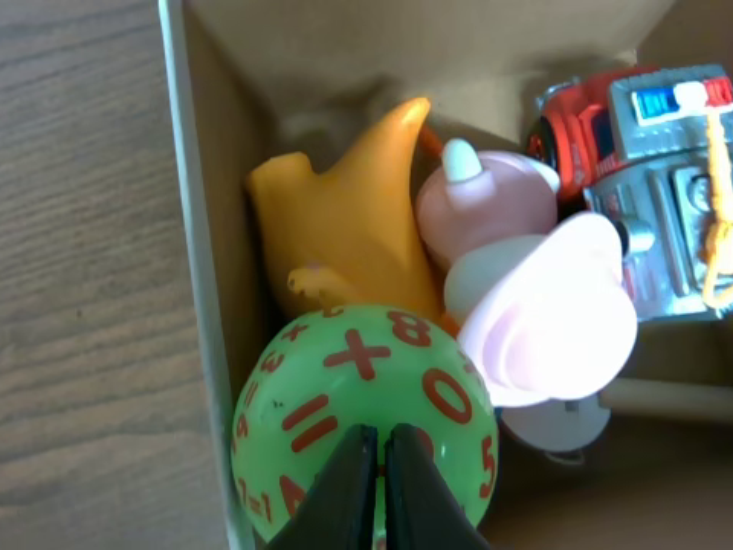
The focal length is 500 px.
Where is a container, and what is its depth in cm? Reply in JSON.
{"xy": [281, 66], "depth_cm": 19.4}
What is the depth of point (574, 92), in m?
0.191
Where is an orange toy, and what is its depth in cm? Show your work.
Position in the image: (342, 246)
Edges: (259, 219), (411, 210)
Apparent size = sqrt((411 - 259)**2 + (219 - 210)**2) = 152 px
True size ~ 5.3 cm
Distance = focal length * true size / apparent size = 500 * 5.3 / 152 = 17.4 cm
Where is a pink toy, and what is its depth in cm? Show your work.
Position in the image: (484, 203)
Edges: (417, 215), (551, 168)
Apparent size = sqrt((551 - 417)**2 + (215 - 168)**2) = 142 px
True size ~ 5.3 cm
Distance = focal length * true size / apparent size = 500 * 5.3 / 142 = 18.7 cm
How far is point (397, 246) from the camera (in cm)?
16.9
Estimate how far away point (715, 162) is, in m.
0.148
